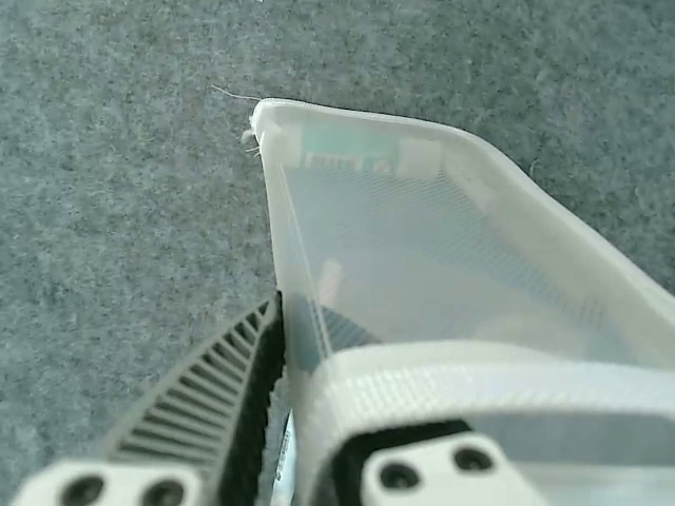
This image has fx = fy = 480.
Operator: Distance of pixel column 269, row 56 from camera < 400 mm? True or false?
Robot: true
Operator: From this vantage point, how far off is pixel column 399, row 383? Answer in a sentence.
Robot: It's about 95 mm away.
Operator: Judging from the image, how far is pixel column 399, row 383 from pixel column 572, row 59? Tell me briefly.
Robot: About 289 mm, straight-line.
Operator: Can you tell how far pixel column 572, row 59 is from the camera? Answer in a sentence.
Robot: Its depth is about 302 mm.
